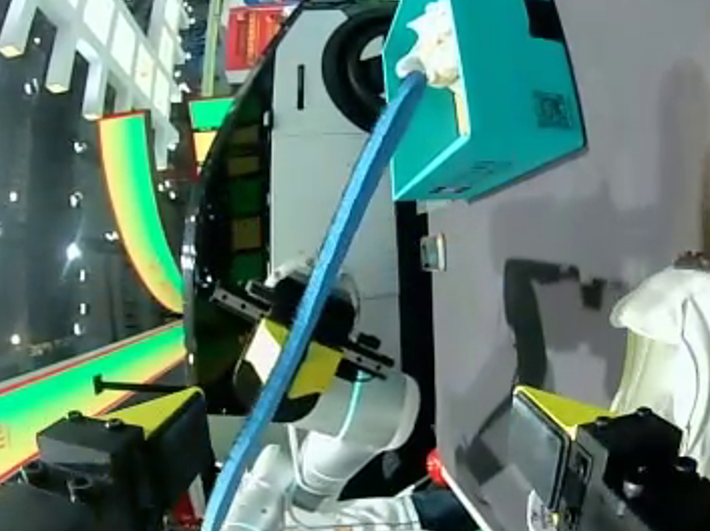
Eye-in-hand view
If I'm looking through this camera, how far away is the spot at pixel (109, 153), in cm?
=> 576.3 cm
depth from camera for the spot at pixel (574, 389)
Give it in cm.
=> 43.8 cm
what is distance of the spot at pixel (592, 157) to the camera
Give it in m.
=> 0.386 m
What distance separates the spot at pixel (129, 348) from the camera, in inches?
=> 246.0 in
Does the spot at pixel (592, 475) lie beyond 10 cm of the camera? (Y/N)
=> N
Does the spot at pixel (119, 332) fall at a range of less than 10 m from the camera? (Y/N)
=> Y
